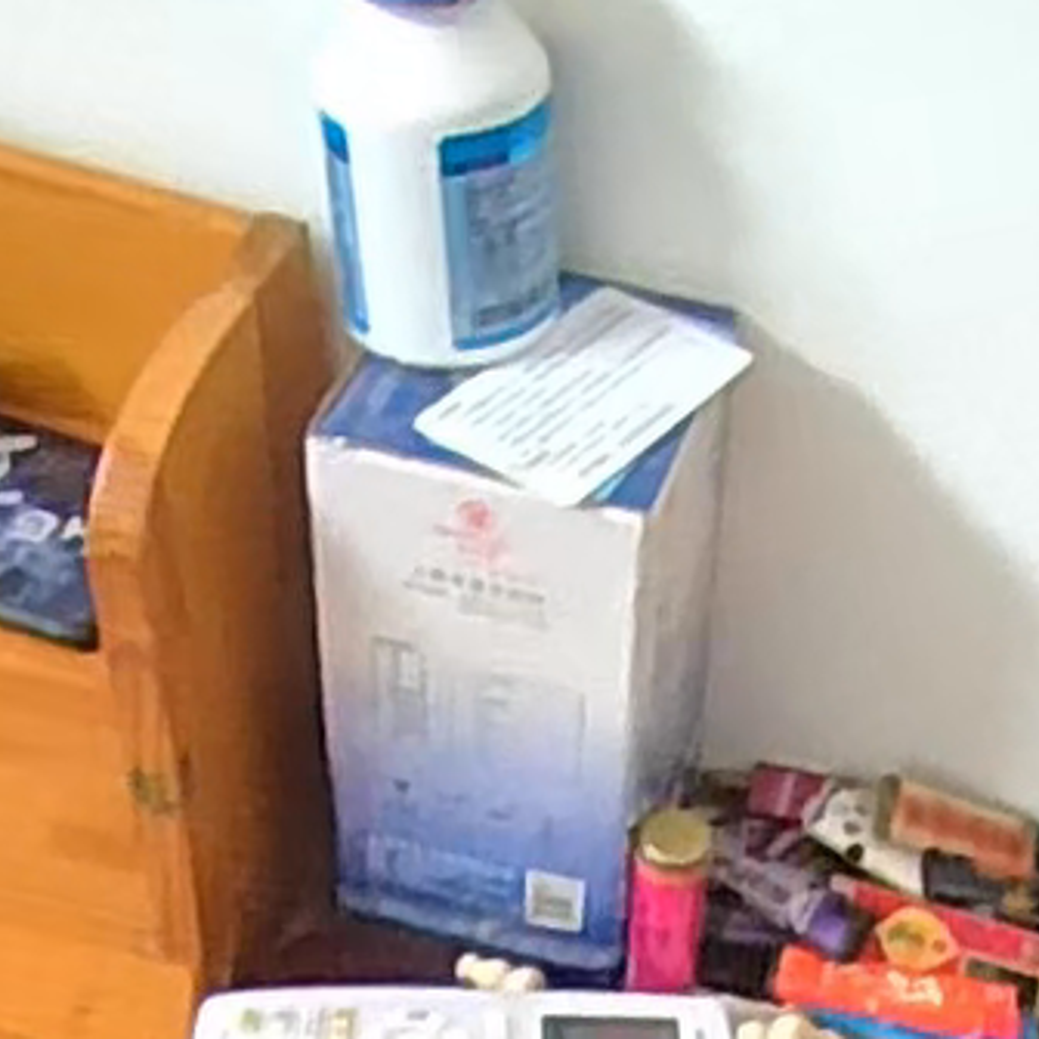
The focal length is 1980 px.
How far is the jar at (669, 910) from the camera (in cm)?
61.5
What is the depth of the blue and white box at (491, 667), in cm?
61.6
